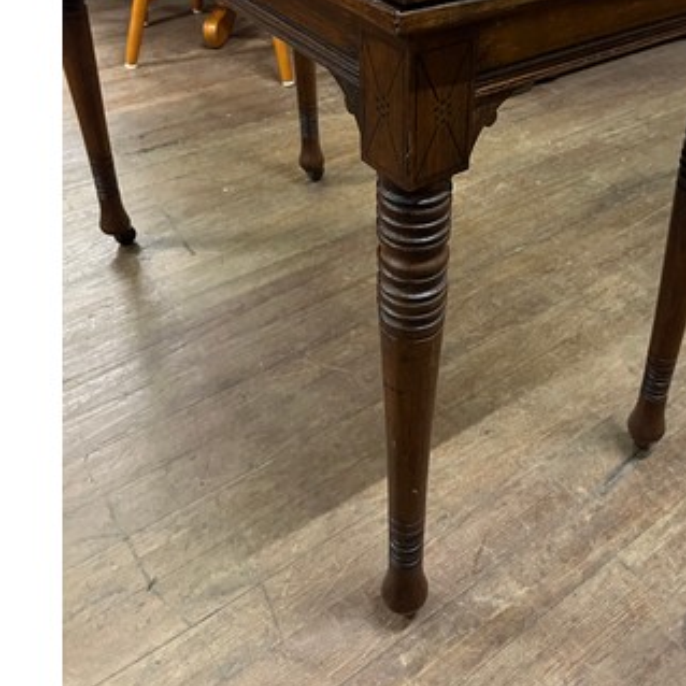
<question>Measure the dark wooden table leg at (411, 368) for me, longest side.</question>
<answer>0.55 m</answer>
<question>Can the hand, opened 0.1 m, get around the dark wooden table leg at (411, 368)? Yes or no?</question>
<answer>yes</answer>
